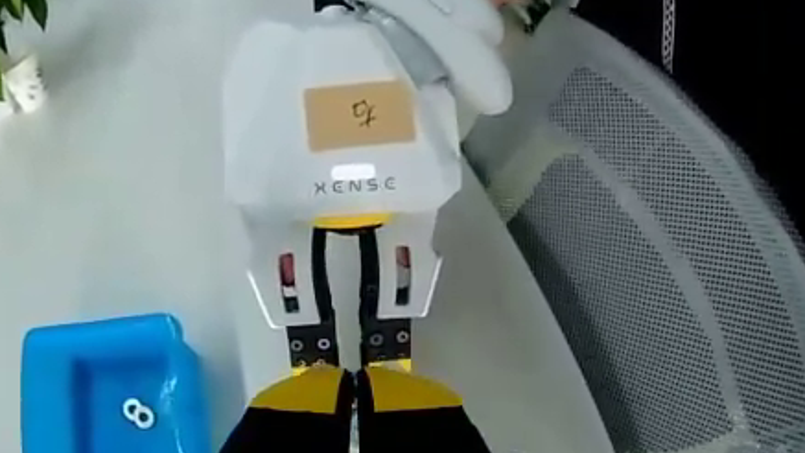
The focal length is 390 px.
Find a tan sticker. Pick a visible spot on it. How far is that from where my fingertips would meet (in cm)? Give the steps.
Where the fingertips would meet: pixel (364, 376), depth: about 11.6 cm
Tan sticker: pixel (371, 113), depth: about 9.3 cm
Forward = object depth - fingertip depth = 9.3 - 11.6 = -2.3 cm
Right of the fingertips: about 0.1 cm
Down from the fingertips: about -7.8 cm
Total distance = sqrt(forward^2 + right^2 + down^2) = sqrt((-2.3)^2 + 0.1^2 + (-7.8)^2) = 8.1 cm
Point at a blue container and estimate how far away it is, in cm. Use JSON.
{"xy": [100, 380], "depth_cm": 20.7}
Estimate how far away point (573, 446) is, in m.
0.18
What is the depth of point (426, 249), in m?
0.17
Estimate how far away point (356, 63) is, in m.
0.10
